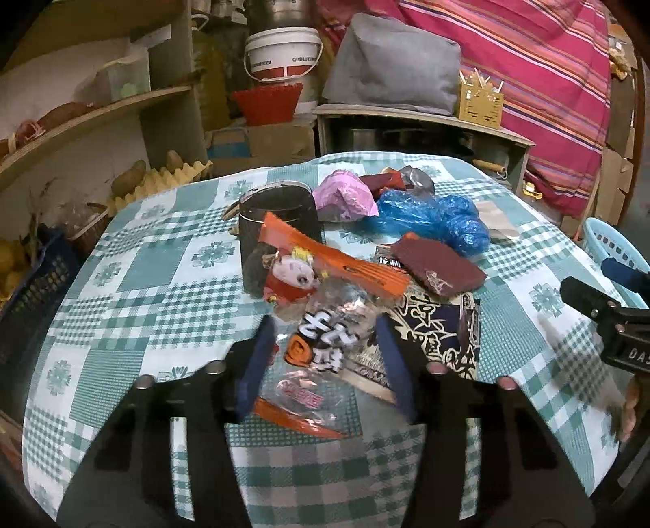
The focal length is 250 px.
Tell me which of the surface at column 464, row 182 and the surface at column 314, row 436 sits nearer to the lens.
Answer:
The surface at column 314, row 436
depth from camera for the surface at column 400, row 163
Answer:
Around 42.1 cm
Less than 10 cm between the lens and the surface at column 417, row 263?
Answer:
No
Which one's nearer, the surface at column 264, row 261 or the surface at column 297, row 71?
Answer:
The surface at column 264, row 261
Estimate depth: the surface at column 208, row 265.
Answer:
Around 23.4 cm
